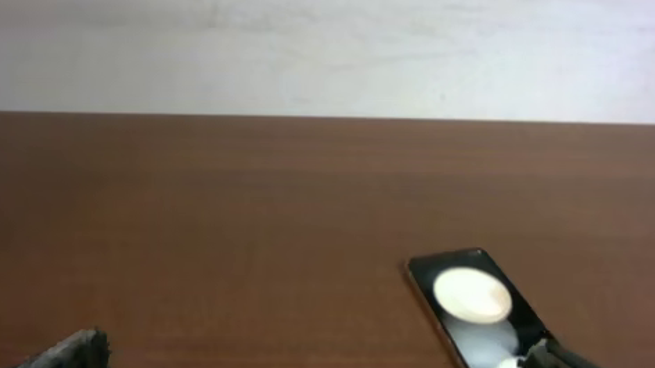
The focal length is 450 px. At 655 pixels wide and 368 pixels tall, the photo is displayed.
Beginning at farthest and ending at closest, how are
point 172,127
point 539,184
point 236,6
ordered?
point 172,127 > point 236,6 > point 539,184

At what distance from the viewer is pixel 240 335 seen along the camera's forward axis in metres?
0.30

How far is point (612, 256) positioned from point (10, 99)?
2.438 ft

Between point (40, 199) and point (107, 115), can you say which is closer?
point (40, 199)

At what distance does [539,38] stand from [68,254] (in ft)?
1.85

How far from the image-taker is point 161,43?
577mm

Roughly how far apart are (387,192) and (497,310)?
0.17 m

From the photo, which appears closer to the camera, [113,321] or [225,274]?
[113,321]

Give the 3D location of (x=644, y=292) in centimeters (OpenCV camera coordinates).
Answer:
(24.4, 8.3, 34.1)

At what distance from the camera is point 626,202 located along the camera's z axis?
44.8 centimetres

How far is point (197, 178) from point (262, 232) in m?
0.12

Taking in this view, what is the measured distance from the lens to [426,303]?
1.072 feet

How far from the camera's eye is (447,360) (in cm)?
28.6

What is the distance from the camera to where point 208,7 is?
553 millimetres

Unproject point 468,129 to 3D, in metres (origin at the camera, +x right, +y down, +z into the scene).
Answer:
(0.183, -0.070, 0.588)

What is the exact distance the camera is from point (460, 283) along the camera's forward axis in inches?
13.46

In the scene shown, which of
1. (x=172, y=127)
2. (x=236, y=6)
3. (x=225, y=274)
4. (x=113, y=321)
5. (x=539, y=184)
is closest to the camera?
(x=113, y=321)

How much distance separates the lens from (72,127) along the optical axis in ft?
1.92

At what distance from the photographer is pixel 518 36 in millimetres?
560

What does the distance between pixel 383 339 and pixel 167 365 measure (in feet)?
0.46

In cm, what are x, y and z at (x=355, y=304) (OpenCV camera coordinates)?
(2.1, 8.8, 32.6)

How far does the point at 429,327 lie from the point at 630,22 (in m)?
0.48

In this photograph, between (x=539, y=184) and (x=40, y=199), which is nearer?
(x=40, y=199)
